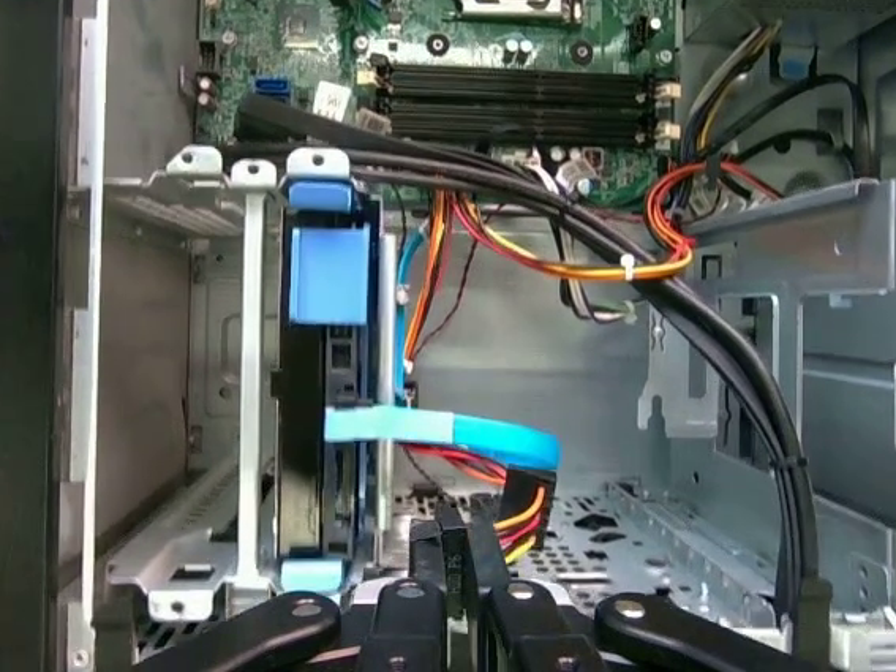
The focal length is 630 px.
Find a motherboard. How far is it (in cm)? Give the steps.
Pixel: (436, 27)
Edge pixels: (201, 51), (675, 60)
Span in the image = sqrt((675 - 201)**2 + (60 - 51)**2) = 474 px
Real span ~ 24.2 cm
Depth = focal length * real span / span in the image = 630 * 24.2 / 474 = 32.2 cm
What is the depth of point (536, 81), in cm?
31.6
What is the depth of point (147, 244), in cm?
26.1
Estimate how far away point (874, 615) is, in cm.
17.9
